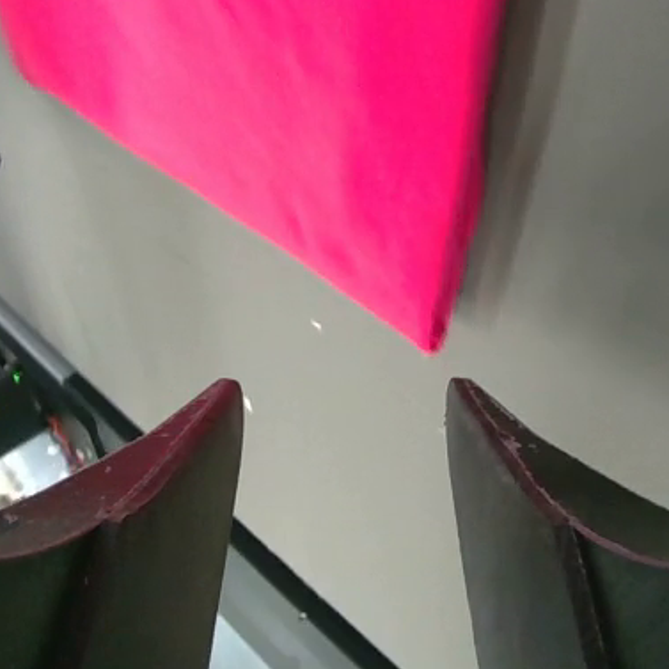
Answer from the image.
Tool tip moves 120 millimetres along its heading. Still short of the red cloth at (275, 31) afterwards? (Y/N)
N

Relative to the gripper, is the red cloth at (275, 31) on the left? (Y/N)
Y

